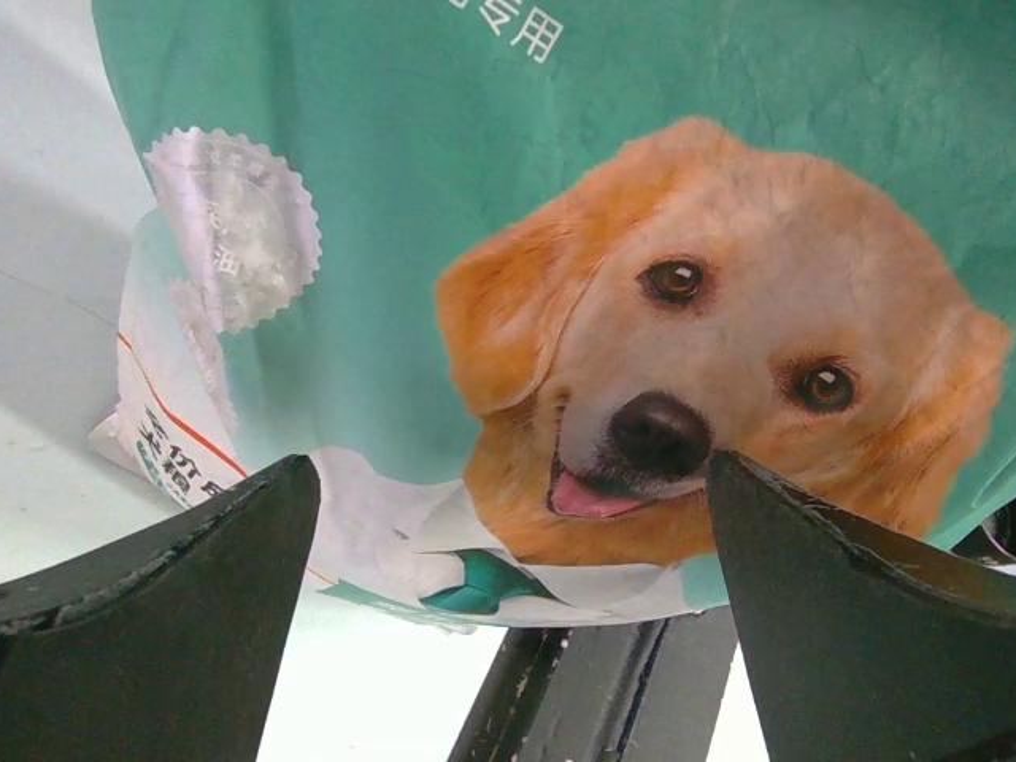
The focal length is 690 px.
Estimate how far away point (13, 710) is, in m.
0.061
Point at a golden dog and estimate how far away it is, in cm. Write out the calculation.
Pixel: (721, 305)
Opposite edges: (453, 366), (977, 307)
Apparent span = sqrt((977 - 453)**2 + (366 - 307)**2) = 527 px
Physical span ~ 9.7 cm
Distance = focal length * physical span / apparent span = 690 * 9.7 / 527 = 12.7 cm
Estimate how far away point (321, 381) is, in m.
0.155
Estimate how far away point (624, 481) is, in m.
0.149
